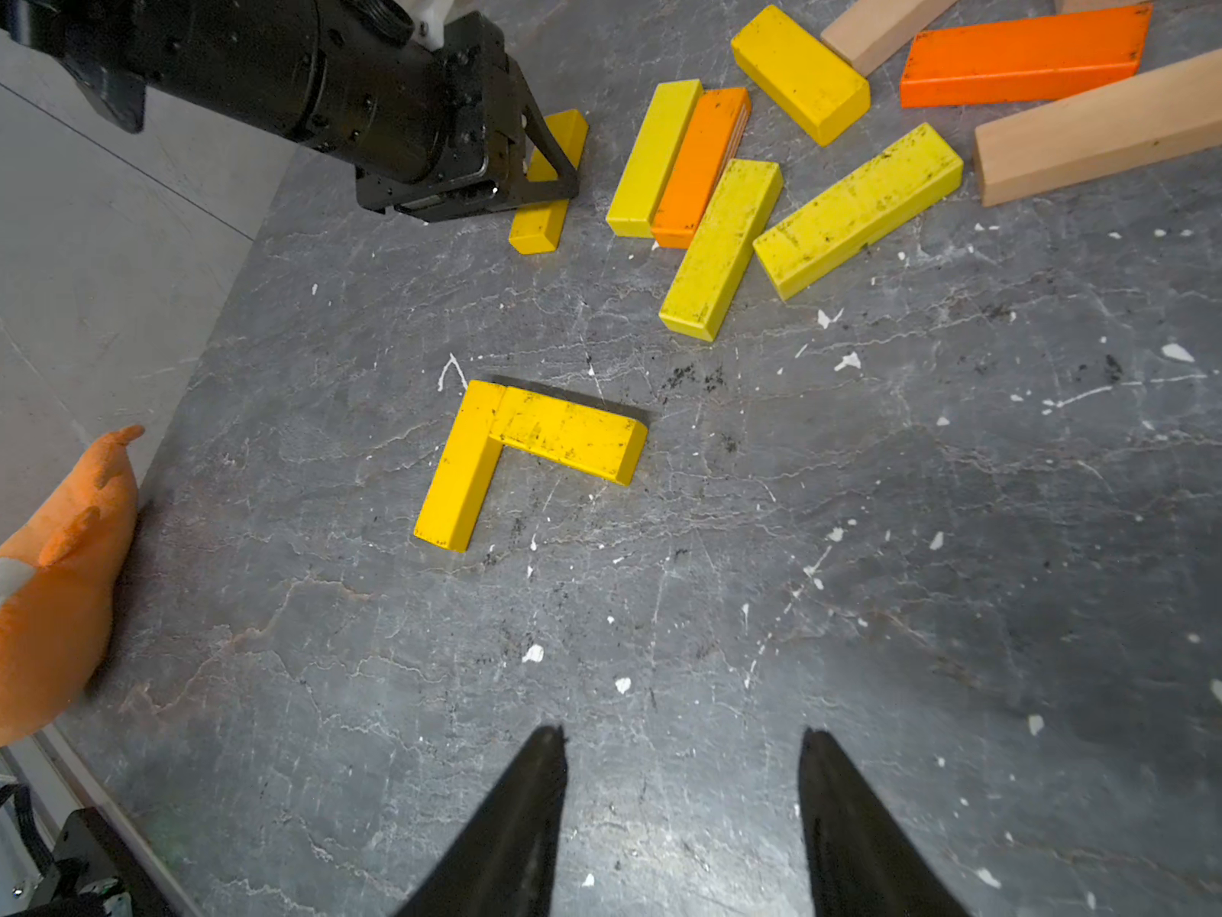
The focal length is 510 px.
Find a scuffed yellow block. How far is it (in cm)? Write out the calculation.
Pixel: (676, 97)
Edge pixels: (626, 236), (679, 81)
Size in the image = √((679 − 626)² + (236 − 81)²) = 164 px
Actual size ≈ 9.5 cm
Depth = focal length × actual size ÷ size in the image = 510 × 9.5 ÷ 164 = 29.5 cm
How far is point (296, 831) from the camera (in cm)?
28.1
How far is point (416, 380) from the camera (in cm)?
34.7
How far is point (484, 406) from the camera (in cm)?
29.2
